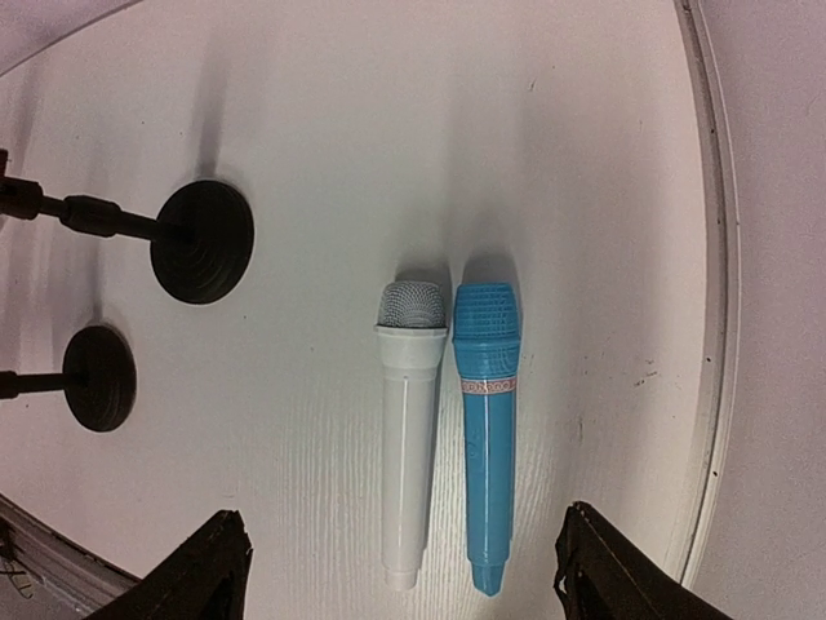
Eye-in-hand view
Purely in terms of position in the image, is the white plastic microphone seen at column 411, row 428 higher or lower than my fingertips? Higher
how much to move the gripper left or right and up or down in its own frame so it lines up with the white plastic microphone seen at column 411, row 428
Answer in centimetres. Right: 0.7 cm and down: 11.1 cm
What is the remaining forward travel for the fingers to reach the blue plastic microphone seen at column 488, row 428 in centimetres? 15.5 cm
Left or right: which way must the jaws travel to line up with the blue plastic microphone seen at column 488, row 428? Right
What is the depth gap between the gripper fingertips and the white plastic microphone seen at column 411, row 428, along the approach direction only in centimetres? 16.5 cm
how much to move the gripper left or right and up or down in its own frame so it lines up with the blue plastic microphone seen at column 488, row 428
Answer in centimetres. Right: 5.7 cm and down: 10.4 cm
